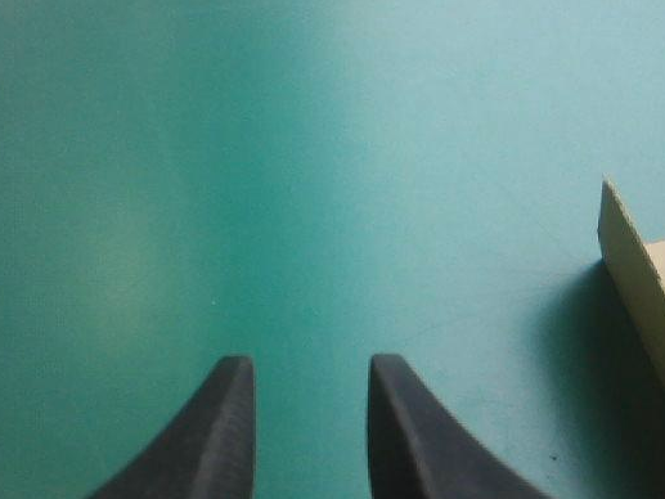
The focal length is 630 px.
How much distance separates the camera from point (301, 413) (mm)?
349 mm
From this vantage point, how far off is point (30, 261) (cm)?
40.6 cm
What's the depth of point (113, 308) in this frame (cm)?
38.6 cm
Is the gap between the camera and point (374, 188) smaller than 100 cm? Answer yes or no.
yes
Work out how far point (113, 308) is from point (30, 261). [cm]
7.0 cm
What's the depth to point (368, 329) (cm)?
36.9 cm
